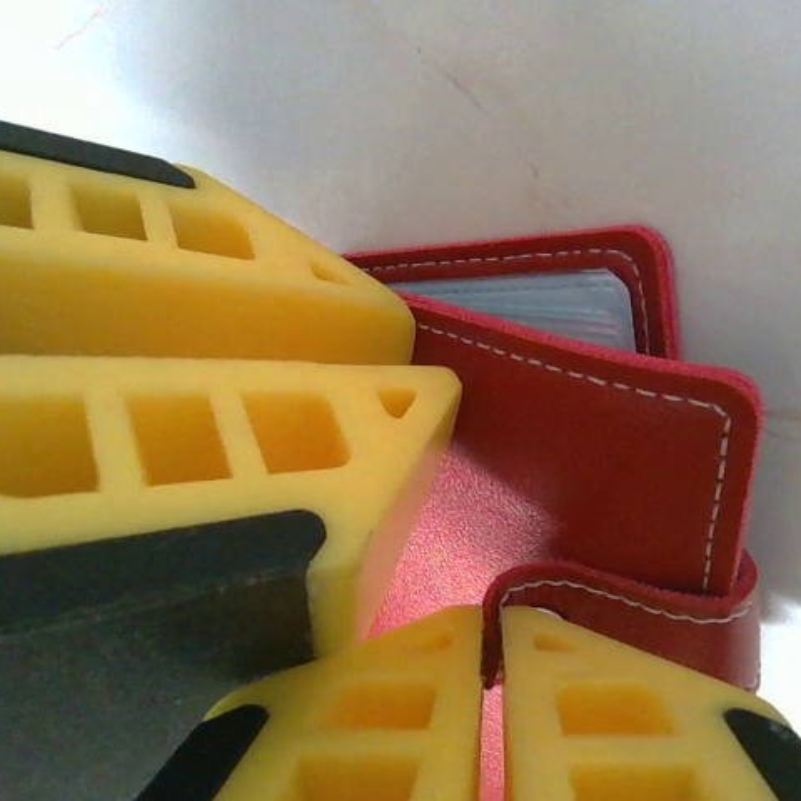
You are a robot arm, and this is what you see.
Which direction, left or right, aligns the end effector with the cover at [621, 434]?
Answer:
Right.
